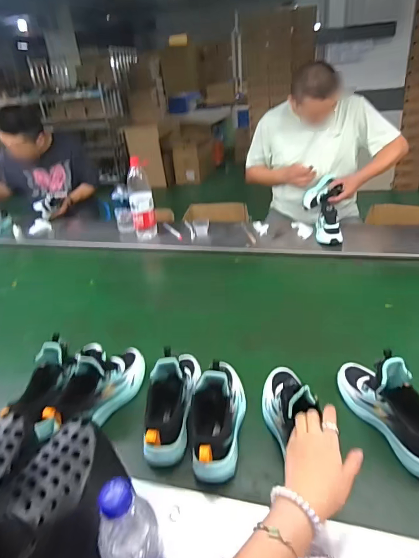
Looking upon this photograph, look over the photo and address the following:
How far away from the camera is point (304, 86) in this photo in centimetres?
112.5

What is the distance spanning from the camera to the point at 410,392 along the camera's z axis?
62.3 centimetres

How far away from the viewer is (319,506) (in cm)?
44.2

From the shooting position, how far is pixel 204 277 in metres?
1.24

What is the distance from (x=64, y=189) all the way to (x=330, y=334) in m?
1.42

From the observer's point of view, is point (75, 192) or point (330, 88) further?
point (75, 192)

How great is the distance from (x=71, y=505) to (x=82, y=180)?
156.2 centimetres

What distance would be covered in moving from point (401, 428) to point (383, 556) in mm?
170

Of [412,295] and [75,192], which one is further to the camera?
[75,192]

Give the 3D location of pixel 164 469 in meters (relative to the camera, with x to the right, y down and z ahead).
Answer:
(-0.076, 0.313, 0.645)

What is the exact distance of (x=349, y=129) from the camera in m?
1.31

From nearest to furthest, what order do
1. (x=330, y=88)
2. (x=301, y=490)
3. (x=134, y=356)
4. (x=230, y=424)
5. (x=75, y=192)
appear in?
(x=301, y=490), (x=230, y=424), (x=134, y=356), (x=330, y=88), (x=75, y=192)

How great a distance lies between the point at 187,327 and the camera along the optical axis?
48.16 inches

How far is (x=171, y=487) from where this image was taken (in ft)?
2.03

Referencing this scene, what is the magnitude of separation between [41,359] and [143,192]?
0.70 m

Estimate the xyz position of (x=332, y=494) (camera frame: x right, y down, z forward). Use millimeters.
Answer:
(146, 248, 452)

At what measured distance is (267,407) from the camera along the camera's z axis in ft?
2.26

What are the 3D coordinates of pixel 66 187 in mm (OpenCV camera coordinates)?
(-733, -485, 1725)

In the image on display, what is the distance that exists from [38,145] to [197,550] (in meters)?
1.57

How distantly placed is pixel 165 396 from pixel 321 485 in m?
0.33

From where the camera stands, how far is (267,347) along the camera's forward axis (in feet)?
4.20

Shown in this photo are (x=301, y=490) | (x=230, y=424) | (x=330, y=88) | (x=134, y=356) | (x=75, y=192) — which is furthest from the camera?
(x=75, y=192)

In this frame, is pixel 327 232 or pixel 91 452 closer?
pixel 91 452
